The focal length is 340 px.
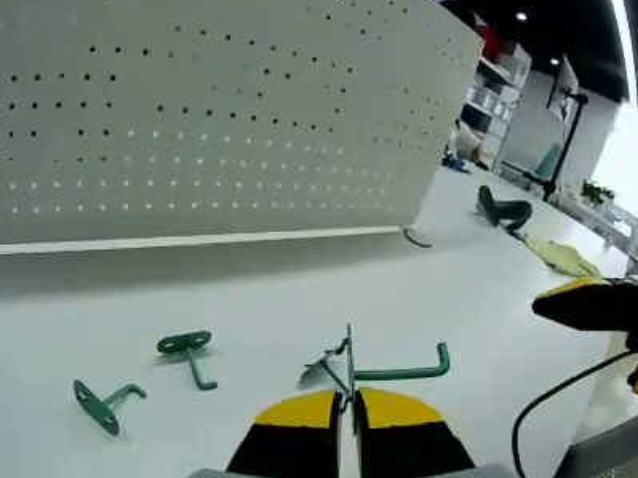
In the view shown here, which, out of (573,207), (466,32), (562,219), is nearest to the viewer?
(466,32)

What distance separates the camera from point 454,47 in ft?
1.385

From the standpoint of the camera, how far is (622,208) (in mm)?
3608

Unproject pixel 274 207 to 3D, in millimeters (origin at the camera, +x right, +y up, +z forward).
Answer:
(-56, 40, 419)

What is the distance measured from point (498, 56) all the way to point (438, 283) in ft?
15.993

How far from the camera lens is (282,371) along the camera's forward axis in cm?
25.8

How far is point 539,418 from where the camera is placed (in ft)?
0.832

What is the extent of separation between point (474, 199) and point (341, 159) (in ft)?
2.526

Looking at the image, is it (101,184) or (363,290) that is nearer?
(101,184)

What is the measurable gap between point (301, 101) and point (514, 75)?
4.810m

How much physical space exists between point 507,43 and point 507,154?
1.697 meters

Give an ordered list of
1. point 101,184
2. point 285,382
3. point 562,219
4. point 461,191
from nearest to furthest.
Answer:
point 285,382, point 101,184, point 461,191, point 562,219

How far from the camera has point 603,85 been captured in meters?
3.477

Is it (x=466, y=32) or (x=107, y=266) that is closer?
(x=107, y=266)

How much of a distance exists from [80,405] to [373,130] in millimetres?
440

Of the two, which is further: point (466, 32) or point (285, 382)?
point (466, 32)

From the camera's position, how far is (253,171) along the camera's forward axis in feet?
1.232

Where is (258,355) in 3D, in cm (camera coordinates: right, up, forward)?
(-5.1, -9.6, 26.6)

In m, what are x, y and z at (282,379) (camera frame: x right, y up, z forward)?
(-0.030, -0.111, 0.250)

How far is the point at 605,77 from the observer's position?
341.9 cm

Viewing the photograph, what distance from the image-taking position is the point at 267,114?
0.346m

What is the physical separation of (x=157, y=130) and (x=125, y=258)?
5.35 inches

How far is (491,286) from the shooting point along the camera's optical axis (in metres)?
0.490
